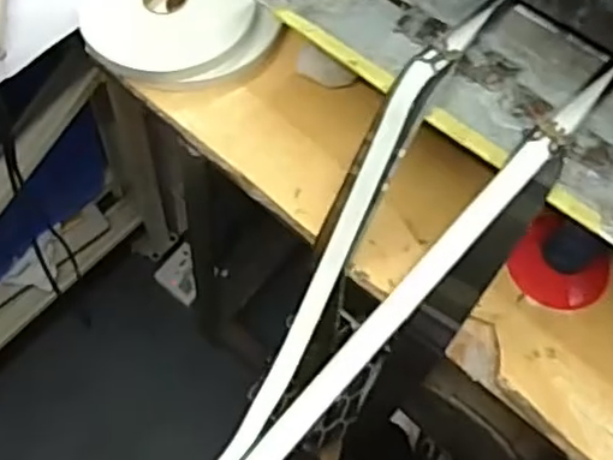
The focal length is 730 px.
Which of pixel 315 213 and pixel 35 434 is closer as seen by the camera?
pixel 315 213

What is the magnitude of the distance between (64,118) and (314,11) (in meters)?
0.384

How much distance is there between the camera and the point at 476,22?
1.724 ft

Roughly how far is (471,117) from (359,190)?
92 mm

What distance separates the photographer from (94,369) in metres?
1.328

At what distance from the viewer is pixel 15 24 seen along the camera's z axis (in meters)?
0.633

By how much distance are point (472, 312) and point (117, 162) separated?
2.165 ft

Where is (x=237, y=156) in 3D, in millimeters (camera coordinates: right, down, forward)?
(-56, -59, 577)

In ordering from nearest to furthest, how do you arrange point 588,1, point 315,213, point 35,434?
point 588,1 → point 315,213 → point 35,434

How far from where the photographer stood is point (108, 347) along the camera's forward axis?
133.5cm

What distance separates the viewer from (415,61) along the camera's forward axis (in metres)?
0.503

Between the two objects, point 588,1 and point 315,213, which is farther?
point 315,213

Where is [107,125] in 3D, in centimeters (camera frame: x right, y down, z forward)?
(-27.6, -14.5, 97.1)

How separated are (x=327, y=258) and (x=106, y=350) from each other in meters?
0.896

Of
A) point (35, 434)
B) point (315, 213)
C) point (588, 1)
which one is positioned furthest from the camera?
point (35, 434)

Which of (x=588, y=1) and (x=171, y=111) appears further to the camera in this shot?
(x=171, y=111)

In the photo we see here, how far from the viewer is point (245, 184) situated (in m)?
0.574

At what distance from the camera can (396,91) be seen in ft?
1.657

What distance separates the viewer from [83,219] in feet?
3.699

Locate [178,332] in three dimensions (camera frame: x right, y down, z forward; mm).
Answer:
(-241, 187, 1365)

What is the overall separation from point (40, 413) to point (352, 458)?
60.3 centimetres

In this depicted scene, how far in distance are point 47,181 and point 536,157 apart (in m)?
0.799

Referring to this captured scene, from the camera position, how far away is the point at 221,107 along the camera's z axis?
59.9 centimetres
